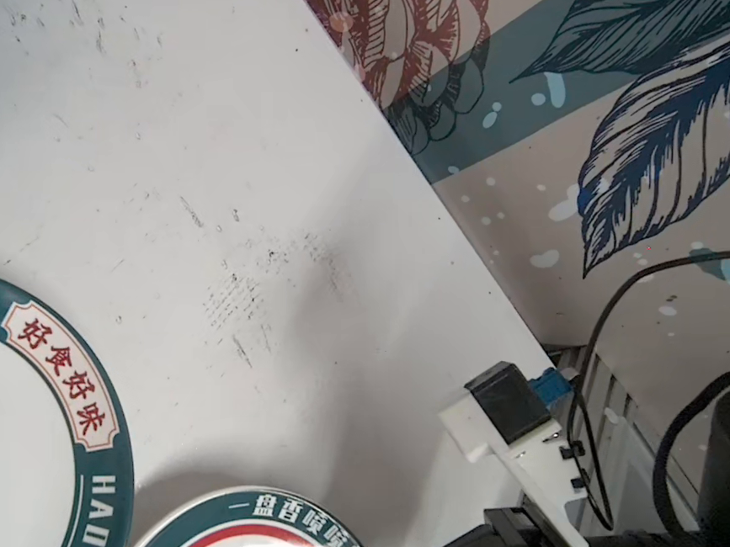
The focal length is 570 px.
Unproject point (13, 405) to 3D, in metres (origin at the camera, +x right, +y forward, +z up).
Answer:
(-0.163, 0.231, -0.057)

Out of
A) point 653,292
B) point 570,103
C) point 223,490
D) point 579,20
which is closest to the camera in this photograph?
point 223,490

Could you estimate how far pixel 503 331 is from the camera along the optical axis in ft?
1.819

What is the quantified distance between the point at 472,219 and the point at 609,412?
226 mm

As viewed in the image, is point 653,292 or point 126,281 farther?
point 653,292

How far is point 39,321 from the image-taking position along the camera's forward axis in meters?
0.241

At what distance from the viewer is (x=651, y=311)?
1.989 ft

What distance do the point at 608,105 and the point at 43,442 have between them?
0.468 m

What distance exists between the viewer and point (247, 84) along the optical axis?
405 millimetres

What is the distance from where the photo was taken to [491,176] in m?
0.587

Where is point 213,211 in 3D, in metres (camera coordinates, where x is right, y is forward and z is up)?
(-0.097, 0.352, 0.037)

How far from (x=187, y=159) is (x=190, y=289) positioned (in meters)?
0.081

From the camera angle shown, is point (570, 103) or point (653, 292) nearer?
point (570, 103)

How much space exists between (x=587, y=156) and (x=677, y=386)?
0.809 feet

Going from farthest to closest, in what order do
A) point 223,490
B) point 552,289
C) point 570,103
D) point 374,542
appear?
point 552,289 > point 570,103 > point 374,542 > point 223,490

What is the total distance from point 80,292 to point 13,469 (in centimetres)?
9.0

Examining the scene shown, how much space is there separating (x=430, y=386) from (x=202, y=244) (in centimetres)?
21.4

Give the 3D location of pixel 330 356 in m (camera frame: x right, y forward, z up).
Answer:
(-0.026, 0.392, -0.053)

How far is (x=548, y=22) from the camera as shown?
0.492 meters

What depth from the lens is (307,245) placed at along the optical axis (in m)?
0.406

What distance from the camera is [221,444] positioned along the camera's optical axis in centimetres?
31.0

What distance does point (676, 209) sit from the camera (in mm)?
542
